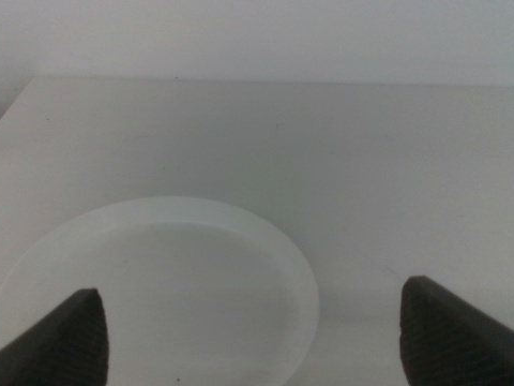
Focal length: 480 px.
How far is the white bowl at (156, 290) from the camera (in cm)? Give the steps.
Actual size ~ 19.8 cm
Edge pixels: (2, 291), (317, 291)
Apparent size = 317 - 2 = 315 px
Distance = focal length * actual size / apparent size = 480 * 19.8 / 315 = 30.2 cm
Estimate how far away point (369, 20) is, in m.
0.591
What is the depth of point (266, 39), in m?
0.601
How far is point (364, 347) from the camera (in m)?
0.291
